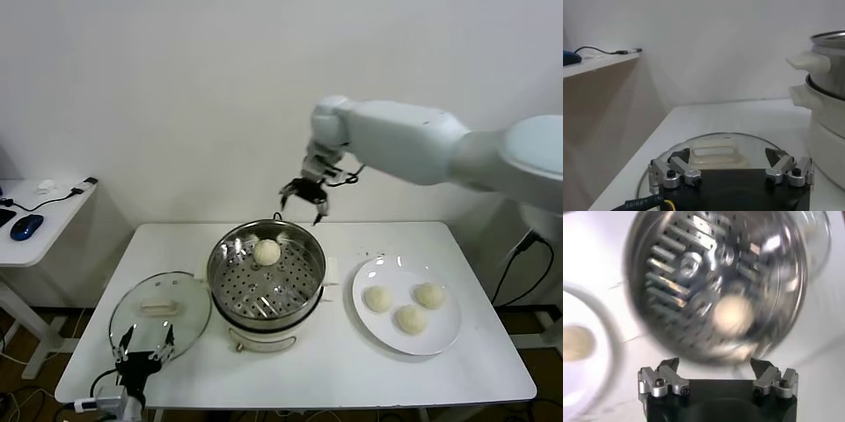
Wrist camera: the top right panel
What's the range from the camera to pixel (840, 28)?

53 cm

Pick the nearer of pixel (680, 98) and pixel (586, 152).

pixel (680, 98)

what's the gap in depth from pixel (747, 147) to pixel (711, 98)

29 cm

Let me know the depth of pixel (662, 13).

62 cm

